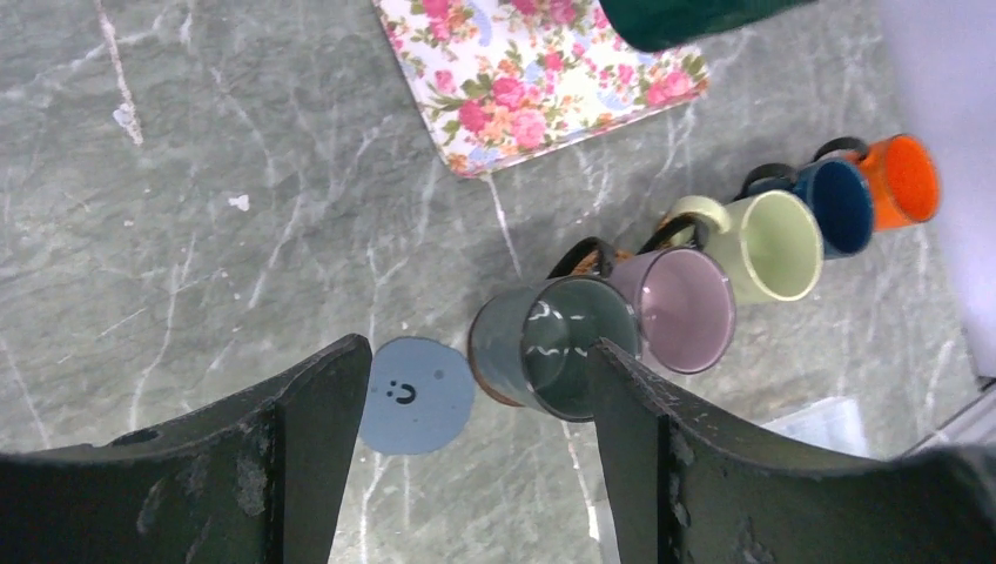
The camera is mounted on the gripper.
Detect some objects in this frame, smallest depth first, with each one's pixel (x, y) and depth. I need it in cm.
- blue gray round coaster: [421, 391], 36.5 cm
- dark green mug: [591, 337], 37.4 cm
- purple mug: [682, 300], 40.6 cm
- floral tray: [496, 85], 41.1 cm
- light green mug: [769, 247], 44.5 cm
- dark blue mug: [838, 194], 47.5 cm
- orange mug: [901, 175], 51.6 cm

